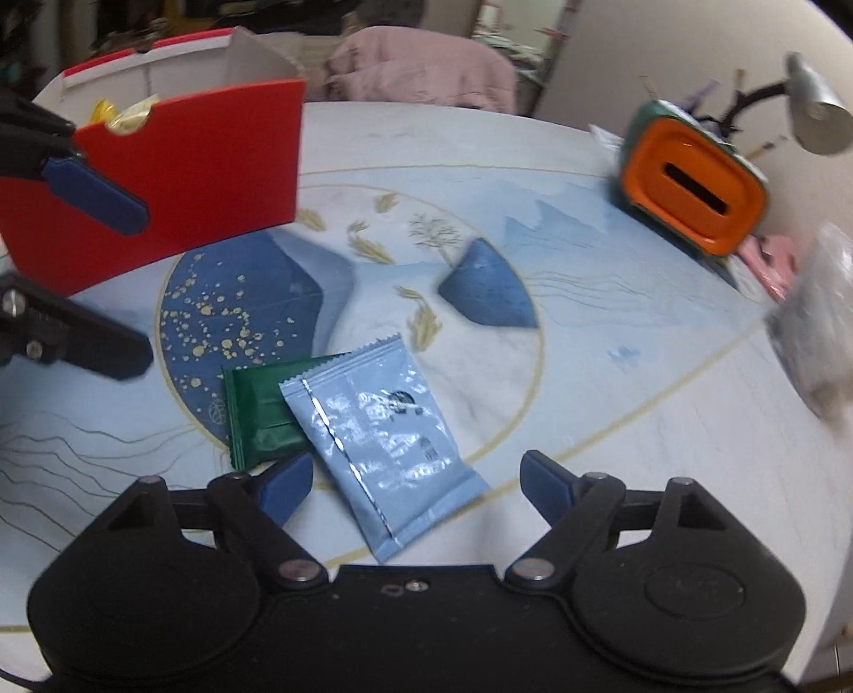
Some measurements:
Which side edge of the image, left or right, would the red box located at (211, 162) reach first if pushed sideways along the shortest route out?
left

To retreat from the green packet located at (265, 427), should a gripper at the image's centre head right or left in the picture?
right

